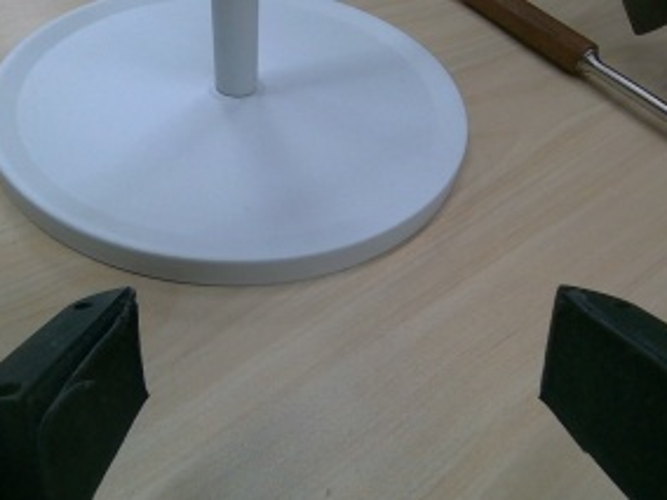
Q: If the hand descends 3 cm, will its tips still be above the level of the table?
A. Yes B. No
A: A.
